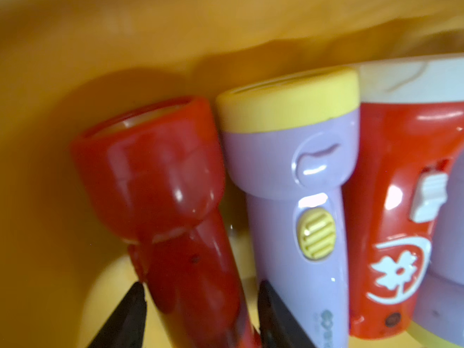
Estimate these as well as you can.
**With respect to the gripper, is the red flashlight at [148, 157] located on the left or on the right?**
Looks like left.

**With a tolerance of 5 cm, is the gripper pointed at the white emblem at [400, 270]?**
no

